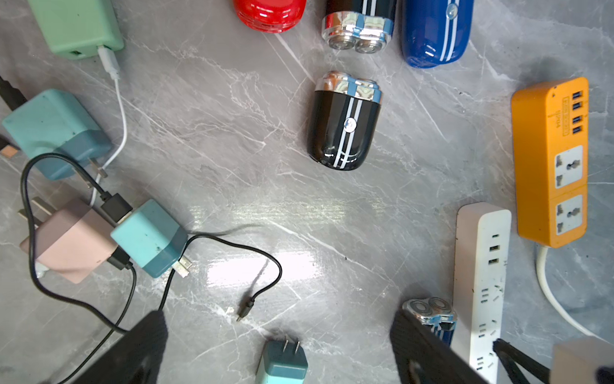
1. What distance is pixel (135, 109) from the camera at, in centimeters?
18.0 cm
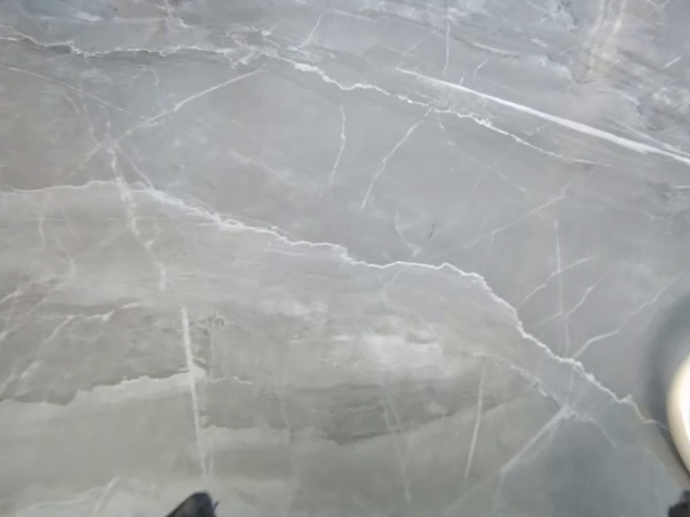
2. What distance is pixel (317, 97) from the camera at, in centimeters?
21.9 cm
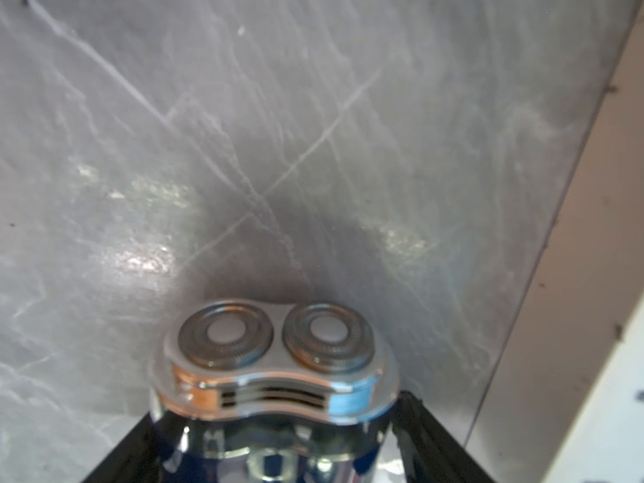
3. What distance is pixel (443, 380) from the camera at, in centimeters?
10.2 cm
